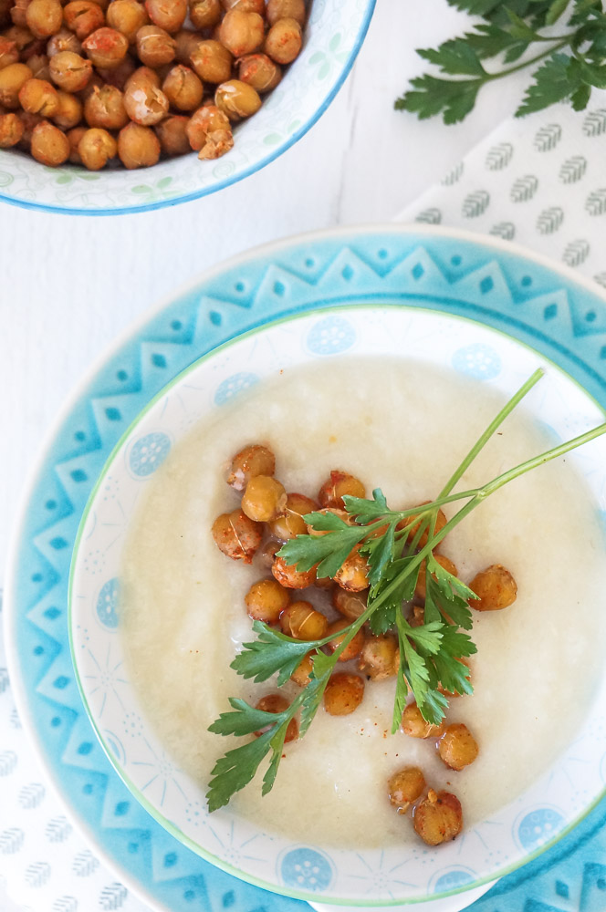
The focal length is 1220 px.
In this image, is the pile of roasted chickpeas at pixel (349,603) over 0.62 m away from the camera?
No
Tell me the distance from the viewpoint to the parsley stem at pixel (491,430). Answer in metres. Reply in plain English.
That's 0.289 m.
Find the depth of the point at (263,316). Answer in metres. Reply in plain English.
Maybe 0.297 m.
